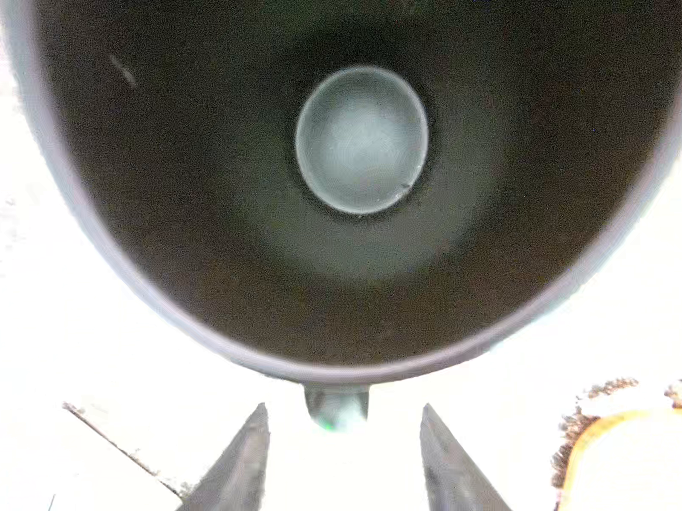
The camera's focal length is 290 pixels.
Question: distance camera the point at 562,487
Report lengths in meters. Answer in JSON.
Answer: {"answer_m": 0.165}

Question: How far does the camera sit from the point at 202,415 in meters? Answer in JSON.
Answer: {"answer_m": 0.184}

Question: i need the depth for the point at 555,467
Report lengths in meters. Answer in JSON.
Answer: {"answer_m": 0.163}

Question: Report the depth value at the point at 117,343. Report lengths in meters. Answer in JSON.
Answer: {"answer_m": 0.180}

